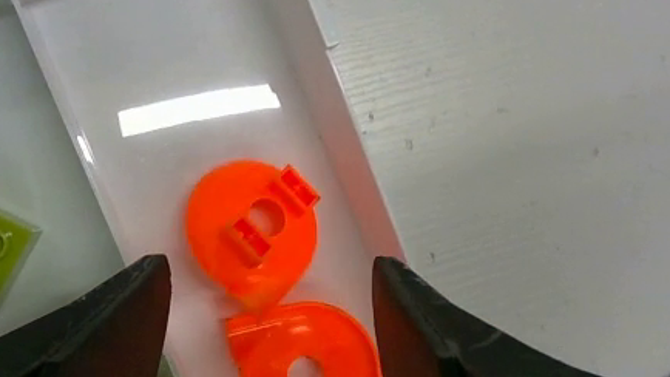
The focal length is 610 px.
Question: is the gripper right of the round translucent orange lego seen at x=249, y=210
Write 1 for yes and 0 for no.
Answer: 1

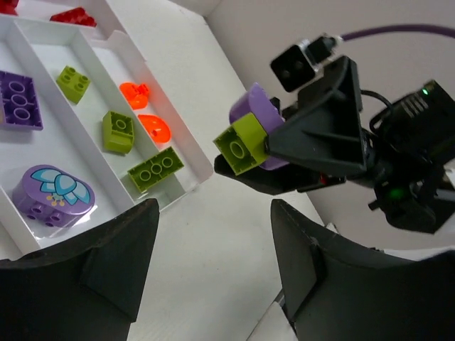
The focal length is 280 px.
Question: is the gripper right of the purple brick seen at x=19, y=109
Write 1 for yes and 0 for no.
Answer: 1

